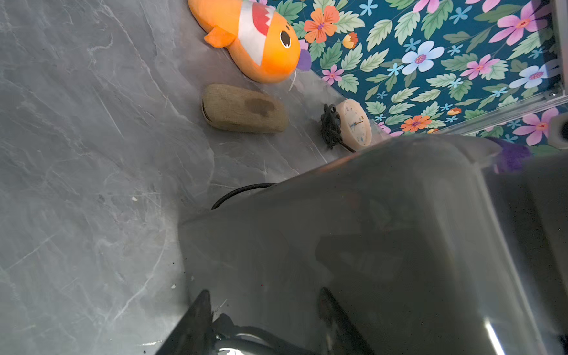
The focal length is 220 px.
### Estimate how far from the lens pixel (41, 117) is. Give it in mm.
198 mm.

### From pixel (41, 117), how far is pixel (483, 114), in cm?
103.6 cm.

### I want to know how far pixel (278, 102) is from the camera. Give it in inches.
15.2 in.

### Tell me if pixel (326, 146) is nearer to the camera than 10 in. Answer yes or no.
No.

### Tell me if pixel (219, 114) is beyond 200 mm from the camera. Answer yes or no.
Yes.

